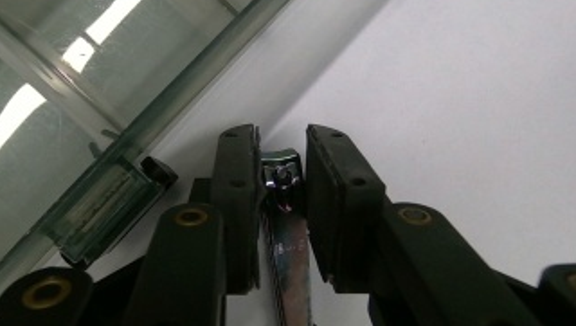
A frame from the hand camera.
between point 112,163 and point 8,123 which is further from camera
point 8,123
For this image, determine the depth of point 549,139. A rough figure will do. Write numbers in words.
thirteen centimetres
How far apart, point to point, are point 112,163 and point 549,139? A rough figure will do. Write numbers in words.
thirteen centimetres
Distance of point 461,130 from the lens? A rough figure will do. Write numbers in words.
twelve centimetres
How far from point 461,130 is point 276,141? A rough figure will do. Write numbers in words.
six centimetres
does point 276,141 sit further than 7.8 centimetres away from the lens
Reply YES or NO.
YES
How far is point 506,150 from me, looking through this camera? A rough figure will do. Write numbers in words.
thirteen centimetres
